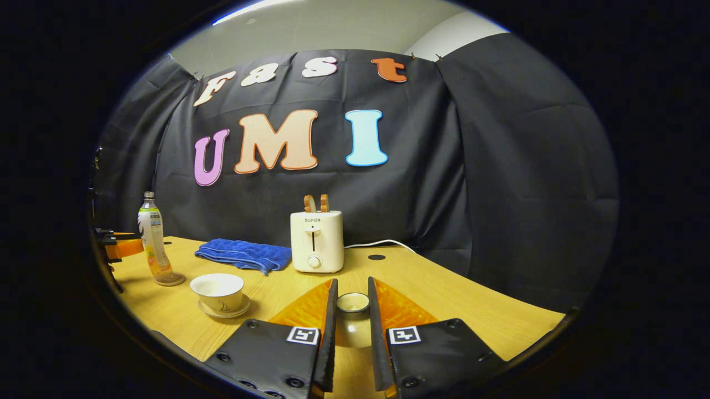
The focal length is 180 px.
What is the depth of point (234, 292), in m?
0.179
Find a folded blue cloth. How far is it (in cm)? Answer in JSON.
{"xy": [243, 254], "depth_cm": 44.5}
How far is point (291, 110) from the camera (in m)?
0.715
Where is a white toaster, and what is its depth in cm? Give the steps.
Position in the image: (317, 241)
Edge pixels: (291, 243), (343, 241)
Size in pixels = sqrt((343 - 291)**2 + (243 - 241)**2) = 52 px
Real size ~ 13.4 cm
Depth = focal length * real size / size in pixels = 180 * 13.4 / 52 = 46.4 cm
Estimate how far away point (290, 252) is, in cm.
55.1
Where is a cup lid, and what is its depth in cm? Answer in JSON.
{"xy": [352, 302], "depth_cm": 11.1}
